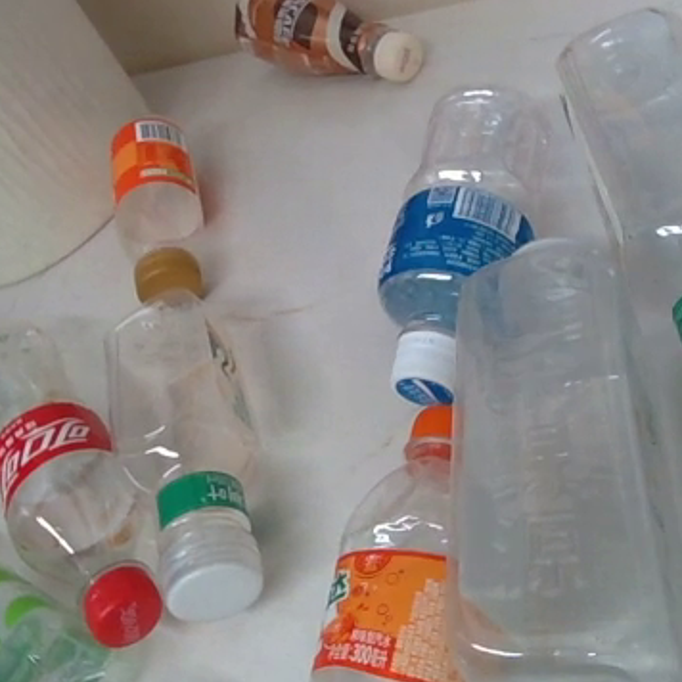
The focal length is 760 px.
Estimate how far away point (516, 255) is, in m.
0.26
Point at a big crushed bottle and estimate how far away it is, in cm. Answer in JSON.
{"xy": [656, 119], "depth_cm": 30.7}
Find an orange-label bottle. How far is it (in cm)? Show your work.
Pixel: (384, 627)
Endpoints: (403, 680), (438, 557)
Size in the image = √((438 - 403)² + (680 - 557)²) = 128 px
Physical size ≈ 3.9 cm
Distance from the camera = focal length × physical size / size in the image = 760 × 3.9 / 128 = 23.2 cm
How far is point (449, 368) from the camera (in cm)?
30.3
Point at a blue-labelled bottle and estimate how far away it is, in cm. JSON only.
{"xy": [470, 200], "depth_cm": 32.6}
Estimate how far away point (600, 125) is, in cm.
32.1
